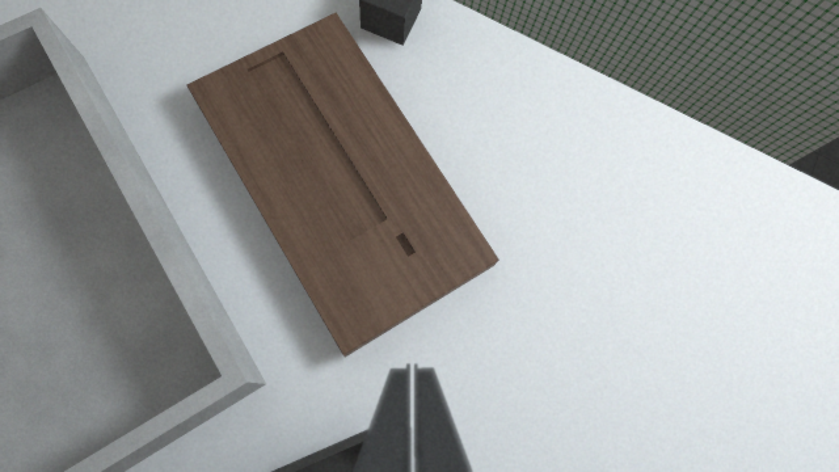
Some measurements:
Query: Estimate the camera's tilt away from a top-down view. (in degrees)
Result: roughly 15°
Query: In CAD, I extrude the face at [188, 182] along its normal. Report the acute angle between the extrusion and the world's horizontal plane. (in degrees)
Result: roughly 90°
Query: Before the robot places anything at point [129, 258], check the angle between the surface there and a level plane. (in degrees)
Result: roughly 0°
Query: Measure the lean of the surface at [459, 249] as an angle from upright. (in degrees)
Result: roughly 90°
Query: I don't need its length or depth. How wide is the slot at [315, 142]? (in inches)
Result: roughly 1.0 inches
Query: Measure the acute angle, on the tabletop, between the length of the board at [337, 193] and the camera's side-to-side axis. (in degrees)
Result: roughly 58°
